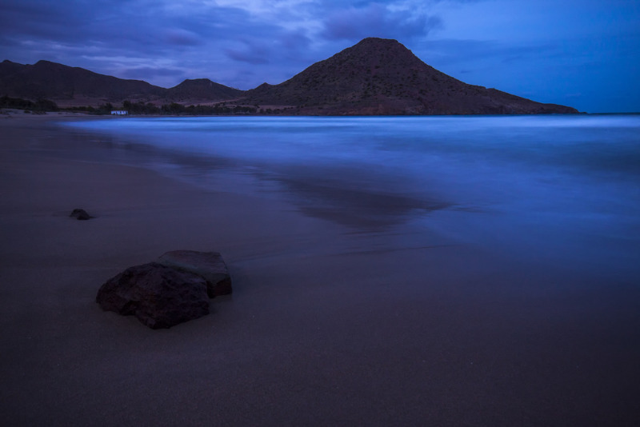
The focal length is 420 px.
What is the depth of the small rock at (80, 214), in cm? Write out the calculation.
Edge pixels: (72, 211), (93, 218)
True span ≈ 21.9 cm
Span in the image = sqrt((93 - 72)^2 + (218 - 211)^2) = 22 px
Depth = focal length * true span / span in the image = 420 * 21.9 / 22 = 418.1 cm
